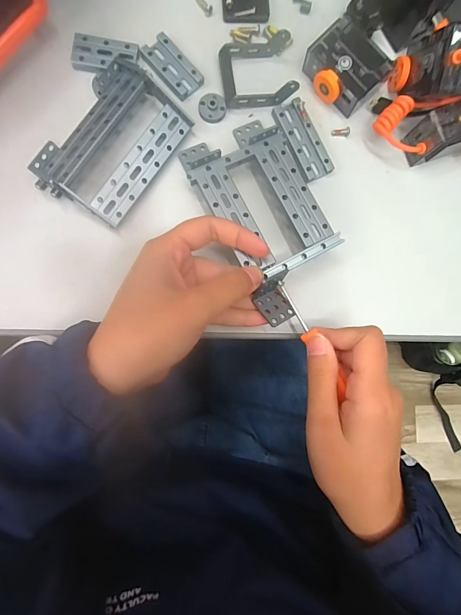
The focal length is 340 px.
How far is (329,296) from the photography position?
261 mm

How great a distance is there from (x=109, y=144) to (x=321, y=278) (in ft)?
0.637

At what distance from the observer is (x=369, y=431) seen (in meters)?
0.199

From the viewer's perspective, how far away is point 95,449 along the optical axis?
19.4 centimetres

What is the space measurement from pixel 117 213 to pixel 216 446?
0.274 meters

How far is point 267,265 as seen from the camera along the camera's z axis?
9.28 inches

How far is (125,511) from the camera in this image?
27.9 cm

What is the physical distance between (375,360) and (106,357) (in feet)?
0.521

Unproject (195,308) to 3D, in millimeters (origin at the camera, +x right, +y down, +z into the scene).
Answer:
(-20, 1, 188)

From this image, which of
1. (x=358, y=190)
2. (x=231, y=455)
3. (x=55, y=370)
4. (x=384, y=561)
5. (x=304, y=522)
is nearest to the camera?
(x=55, y=370)

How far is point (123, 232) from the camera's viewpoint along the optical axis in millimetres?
257

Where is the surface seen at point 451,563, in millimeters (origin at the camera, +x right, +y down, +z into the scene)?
(148, 172, 225)

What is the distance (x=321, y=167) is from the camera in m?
0.268

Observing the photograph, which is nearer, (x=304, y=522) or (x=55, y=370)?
(x=55, y=370)

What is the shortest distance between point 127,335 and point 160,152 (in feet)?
0.491

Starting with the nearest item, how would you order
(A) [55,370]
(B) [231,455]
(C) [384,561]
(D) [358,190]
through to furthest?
(A) [55,370]
(C) [384,561]
(D) [358,190]
(B) [231,455]

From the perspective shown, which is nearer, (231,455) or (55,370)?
(55,370)

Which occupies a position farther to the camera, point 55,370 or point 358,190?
point 358,190

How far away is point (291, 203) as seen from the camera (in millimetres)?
243

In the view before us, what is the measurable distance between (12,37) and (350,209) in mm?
277

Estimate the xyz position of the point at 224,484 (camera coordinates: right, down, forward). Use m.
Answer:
(-0.006, 0.180, 0.340)

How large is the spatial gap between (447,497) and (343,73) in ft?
3.432

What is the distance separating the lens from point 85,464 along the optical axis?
0.196 m
